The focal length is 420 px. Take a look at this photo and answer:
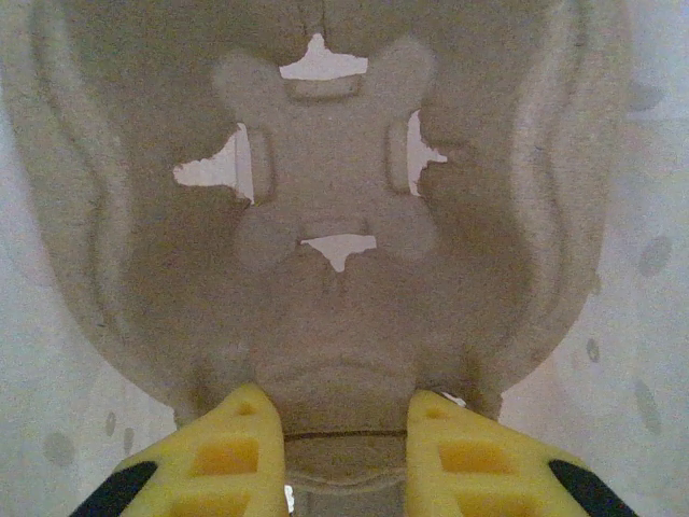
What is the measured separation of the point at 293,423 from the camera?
0.08 m

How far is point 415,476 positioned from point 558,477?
0.066 ft

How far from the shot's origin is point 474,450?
0.07 metres

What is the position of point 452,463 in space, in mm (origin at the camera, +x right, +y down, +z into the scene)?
(17, 35, 70)

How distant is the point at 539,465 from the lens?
2.43 inches

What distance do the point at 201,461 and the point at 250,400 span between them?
17 millimetres

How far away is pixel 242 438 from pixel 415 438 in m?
0.03

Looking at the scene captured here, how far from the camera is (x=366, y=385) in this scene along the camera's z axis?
87mm

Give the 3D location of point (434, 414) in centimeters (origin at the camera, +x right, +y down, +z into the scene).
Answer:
(1.6, 3.0, 8.0)

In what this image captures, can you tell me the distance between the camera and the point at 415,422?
75mm

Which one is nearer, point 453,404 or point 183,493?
point 183,493

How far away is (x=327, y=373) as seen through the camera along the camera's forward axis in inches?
3.43

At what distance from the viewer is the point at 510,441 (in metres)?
0.07

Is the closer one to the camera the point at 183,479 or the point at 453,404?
the point at 183,479

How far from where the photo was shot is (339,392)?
87mm

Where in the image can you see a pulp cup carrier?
(334, 215)

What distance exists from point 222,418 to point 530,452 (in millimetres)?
53
